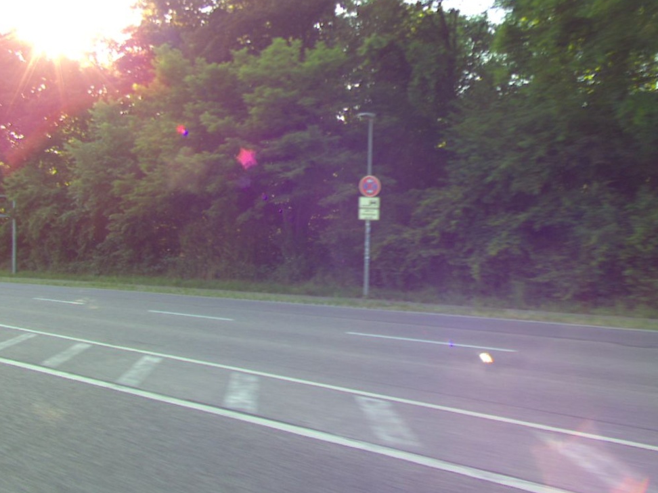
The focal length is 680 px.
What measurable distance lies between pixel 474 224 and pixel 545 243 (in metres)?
1.92

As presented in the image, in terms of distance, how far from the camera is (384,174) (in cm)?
2241

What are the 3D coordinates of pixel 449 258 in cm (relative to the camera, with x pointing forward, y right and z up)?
(1912, 339, -33)

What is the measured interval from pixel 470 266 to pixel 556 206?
2.77 meters

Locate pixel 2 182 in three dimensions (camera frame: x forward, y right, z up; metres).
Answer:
(40.62, -19.89, 3.80)

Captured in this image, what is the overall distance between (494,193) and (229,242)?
11.8m

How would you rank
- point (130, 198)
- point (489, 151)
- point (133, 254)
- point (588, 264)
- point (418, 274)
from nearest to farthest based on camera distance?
point (588, 264) < point (489, 151) < point (418, 274) < point (130, 198) < point (133, 254)

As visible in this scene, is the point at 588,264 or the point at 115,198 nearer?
the point at 588,264

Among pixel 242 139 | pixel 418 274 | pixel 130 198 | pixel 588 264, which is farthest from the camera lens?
pixel 130 198

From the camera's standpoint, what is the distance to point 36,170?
1658 inches

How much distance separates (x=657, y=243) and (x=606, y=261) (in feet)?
3.76

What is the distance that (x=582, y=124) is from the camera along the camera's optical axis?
17968mm

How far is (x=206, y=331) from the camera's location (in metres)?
11.9

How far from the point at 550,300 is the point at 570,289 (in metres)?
0.93

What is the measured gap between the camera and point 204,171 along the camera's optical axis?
21.9 meters

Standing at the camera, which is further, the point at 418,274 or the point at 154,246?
the point at 154,246

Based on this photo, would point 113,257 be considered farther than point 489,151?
Yes

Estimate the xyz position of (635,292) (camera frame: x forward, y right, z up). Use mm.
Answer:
(16152, 7222, -1048)

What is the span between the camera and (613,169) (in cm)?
1794

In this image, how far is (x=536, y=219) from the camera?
17.5m

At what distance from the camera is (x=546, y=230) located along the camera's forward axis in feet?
60.9

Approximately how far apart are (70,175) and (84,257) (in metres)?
6.63

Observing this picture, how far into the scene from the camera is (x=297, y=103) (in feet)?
76.4
